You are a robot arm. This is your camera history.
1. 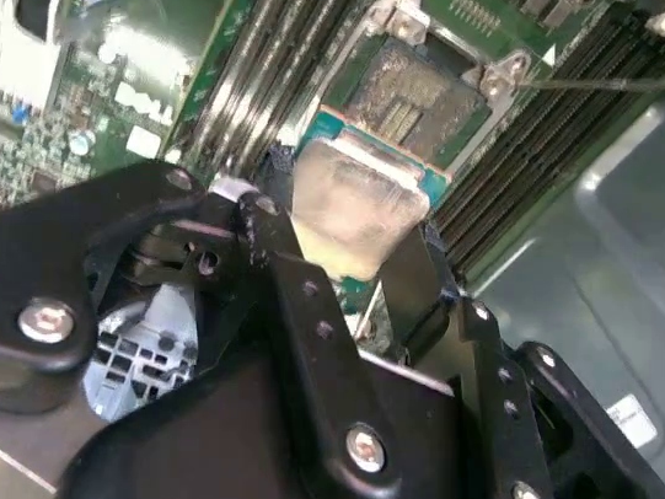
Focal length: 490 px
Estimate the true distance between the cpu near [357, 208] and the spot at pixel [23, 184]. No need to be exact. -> about 18 centimetres
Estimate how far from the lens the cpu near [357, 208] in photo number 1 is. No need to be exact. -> about 15 centimetres
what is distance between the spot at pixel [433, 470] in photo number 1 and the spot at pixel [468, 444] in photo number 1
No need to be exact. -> about 1 centimetre
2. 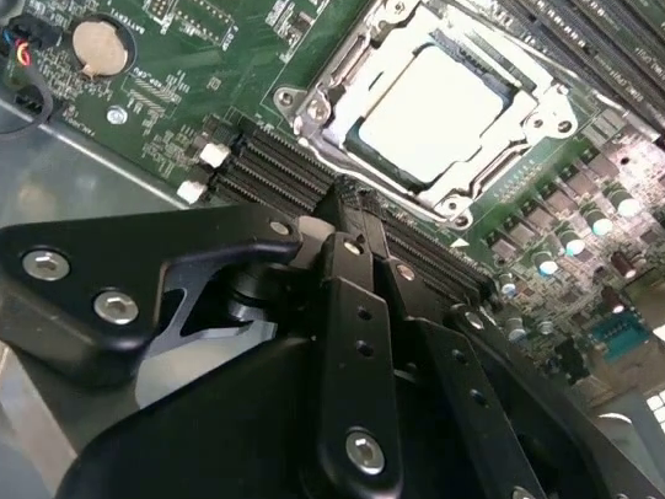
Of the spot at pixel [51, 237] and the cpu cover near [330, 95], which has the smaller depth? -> the spot at pixel [51, 237]
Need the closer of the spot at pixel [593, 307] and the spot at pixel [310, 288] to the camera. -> the spot at pixel [310, 288]
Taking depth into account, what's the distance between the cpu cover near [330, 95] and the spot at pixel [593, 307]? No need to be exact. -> about 17 centimetres
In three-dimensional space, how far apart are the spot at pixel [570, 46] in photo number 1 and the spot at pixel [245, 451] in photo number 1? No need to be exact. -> about 21 centimetres
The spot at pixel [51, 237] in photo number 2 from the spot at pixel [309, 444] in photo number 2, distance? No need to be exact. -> about 5 centimetres
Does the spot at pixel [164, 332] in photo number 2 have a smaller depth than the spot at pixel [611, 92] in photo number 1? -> yes
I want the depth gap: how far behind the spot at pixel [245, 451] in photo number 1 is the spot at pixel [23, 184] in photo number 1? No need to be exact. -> about 17 centimetres
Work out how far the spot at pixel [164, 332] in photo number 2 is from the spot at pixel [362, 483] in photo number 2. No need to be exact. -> about 5 centimetres
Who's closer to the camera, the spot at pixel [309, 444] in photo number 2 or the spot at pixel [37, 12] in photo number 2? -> the spot at pixel [309, 444] in photo number 2
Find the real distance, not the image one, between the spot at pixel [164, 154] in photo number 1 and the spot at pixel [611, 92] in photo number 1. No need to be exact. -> about 19 centimetres
